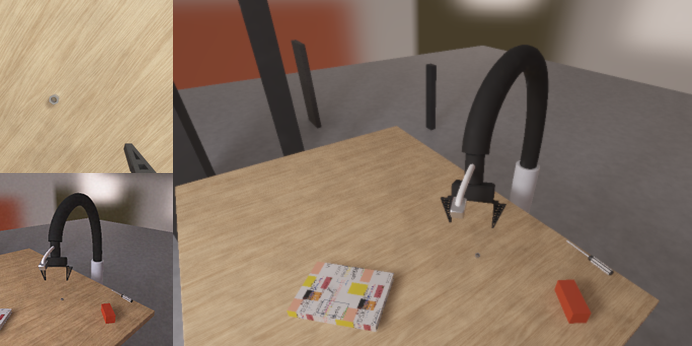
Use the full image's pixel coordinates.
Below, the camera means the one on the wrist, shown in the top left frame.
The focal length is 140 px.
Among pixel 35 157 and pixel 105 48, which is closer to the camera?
pixel 105 48

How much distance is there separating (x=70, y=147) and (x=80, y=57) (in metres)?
0.139

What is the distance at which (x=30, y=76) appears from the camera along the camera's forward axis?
0.654 feet

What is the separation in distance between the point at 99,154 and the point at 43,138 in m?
0.092

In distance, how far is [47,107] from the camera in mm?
209

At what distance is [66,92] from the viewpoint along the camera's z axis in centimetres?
20.4

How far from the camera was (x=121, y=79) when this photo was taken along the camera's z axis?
7.76 inches

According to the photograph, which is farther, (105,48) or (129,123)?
(129,123)

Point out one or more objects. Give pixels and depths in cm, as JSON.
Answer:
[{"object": "nut", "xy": [53, 101], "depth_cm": 20.3}]

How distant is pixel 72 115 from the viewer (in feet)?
0.692

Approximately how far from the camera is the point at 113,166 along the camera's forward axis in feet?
0.751

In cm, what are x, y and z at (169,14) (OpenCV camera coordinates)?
(10.2, -8.9, 17.8)

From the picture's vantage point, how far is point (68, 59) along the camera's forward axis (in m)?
0.193

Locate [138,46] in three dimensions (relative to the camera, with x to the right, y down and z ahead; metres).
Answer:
(0.068, -0.052, 0.187)

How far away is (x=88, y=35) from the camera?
0.185 meters

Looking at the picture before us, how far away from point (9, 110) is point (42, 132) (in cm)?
6.0

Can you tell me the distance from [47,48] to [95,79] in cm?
7.9
